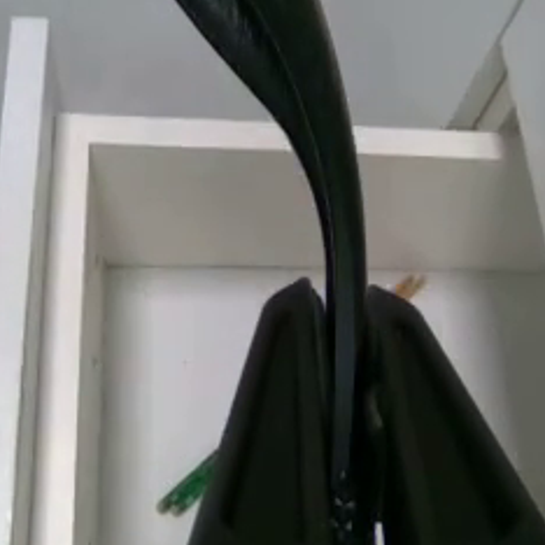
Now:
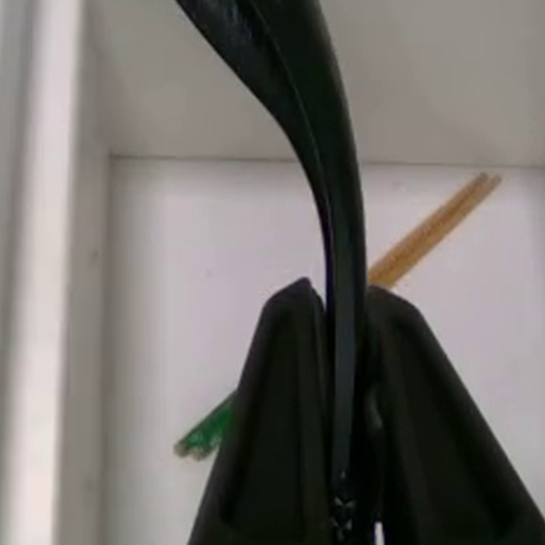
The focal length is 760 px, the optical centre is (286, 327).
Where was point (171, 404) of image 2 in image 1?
[154, 471]
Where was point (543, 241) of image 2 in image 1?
[461, 331]
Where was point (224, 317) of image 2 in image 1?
[198, 399]
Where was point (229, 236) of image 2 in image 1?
[203, 332]
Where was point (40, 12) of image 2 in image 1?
[57, 189]
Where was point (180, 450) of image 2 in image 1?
[161, 508]
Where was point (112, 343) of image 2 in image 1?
[108, 422]
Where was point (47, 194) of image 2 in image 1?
[63, 331]
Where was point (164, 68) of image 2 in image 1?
[150, 211]
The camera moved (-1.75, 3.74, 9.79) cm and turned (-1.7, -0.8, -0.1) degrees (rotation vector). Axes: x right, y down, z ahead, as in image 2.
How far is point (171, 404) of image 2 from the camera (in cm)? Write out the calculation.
Same point in image 1: (154, 471)
Lens distortion: small
Without the rotation = (154, 471) rotated by (1.7, 0.8, 0.1) degrees = (165, 447)
Shift in y = 447 - 404 = 43 px
Pixels from centre = 447 - 327 = 120 px
Depth = (focal length × move down - pixels from centre × move ahead) / shift = (760 × 3.74 - 120 × 9.79) / 43 = (2842.4 - 1174.8) / 43 = 1667.6 / 43 = 38.8 cm
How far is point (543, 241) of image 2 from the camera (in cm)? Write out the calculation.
Same point in image 1: (461, 331)
Lens distortion: small
Without the rotation = (461, 331) rotated by (1.7, 0.8, 0.1) degrees = (472, 309)
Shift in x = 472 - 543 = -71 px
Pixels from centre = 472 - 286 = 186 px
Depth = (focal length × move right - pixels from centre × move ahead) / shift = (760 × (-1.75) - 186 × 9.79) / (-71) = (-1330 - 1820.94) / (-71) = -3150.94 / (-71) = 44.4 cm
